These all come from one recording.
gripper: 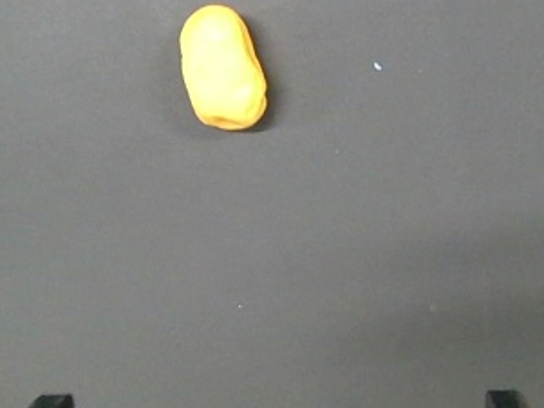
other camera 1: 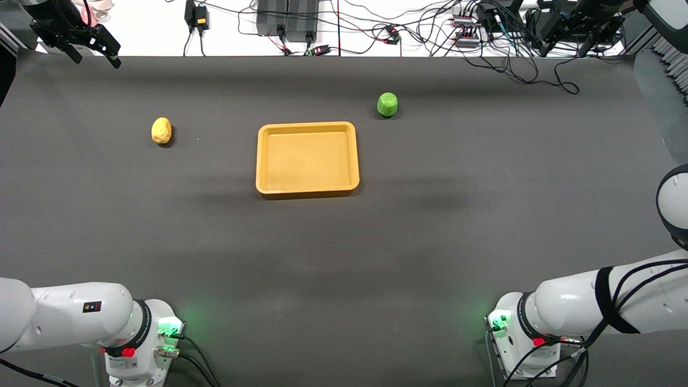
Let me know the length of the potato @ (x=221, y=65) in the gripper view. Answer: Probably 3.7 inches.
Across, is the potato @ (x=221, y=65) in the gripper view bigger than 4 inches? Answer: no
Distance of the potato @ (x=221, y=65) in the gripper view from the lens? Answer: Looks like 19.9 inches.
